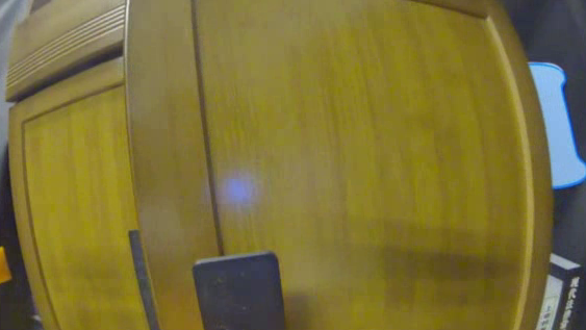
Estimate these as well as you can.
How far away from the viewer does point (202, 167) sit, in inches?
6.0 in
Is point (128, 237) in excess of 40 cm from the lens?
no
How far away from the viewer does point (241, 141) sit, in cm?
15.9 cm
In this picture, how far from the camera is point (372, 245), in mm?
168 mm
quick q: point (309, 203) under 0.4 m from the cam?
yes
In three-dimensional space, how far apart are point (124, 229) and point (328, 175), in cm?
20.3 cm
